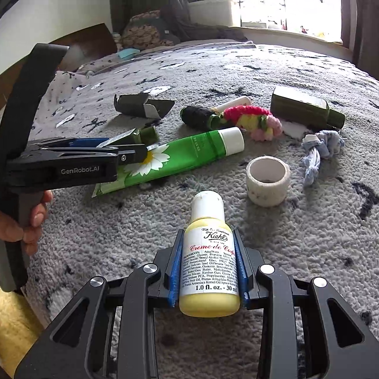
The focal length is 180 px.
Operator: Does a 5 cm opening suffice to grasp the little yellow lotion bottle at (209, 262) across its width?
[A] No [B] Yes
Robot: [B]
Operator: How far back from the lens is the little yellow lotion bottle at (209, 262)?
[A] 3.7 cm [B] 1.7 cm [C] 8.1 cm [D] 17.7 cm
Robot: [C]
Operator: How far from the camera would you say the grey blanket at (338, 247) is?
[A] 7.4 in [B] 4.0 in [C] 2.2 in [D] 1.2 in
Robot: [B]
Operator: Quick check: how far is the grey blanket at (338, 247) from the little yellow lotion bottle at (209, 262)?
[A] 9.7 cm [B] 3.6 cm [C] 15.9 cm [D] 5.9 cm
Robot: [A]
